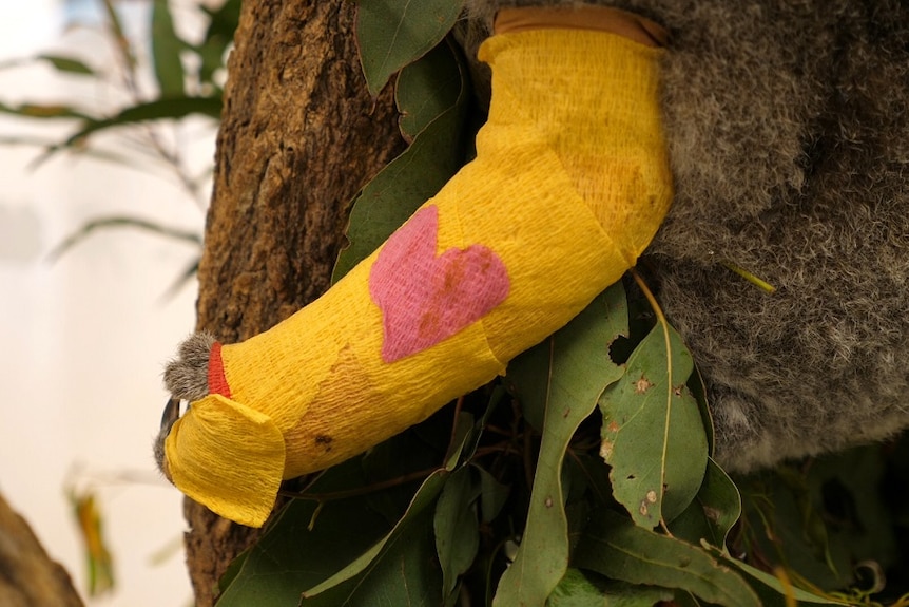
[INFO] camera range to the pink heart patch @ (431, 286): 39 cm
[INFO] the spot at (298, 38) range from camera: 46 cm
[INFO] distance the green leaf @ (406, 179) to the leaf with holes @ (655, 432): 12 cm
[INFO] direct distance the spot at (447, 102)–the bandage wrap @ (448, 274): 9 cm
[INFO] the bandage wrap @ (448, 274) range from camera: 38 cm
